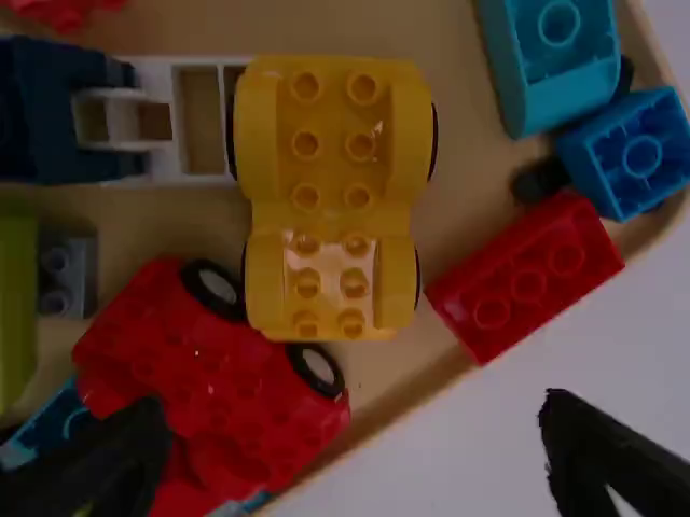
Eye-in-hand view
Input: The plain red brick near column 529, row 278 should sit in the middle of the final image. Trimming is not allowed, only adding canvas: which side, left or right?
Output: Right.
Input: Which thirds line could the red wheeled block near column 216, row 377 reach without crossing the centre of the frame: left or right?
Output: Left.
Input: If the image were mirrored left to right before planning, on which side, right or left, would the plain red brick near column 529, row 278 appear?
Output: Left.
Input: Where should a robot be, left or right of the red wheeled block near column 216, row 377, to pull it away from the side edge of the picture it's nearest?
Output: Right.
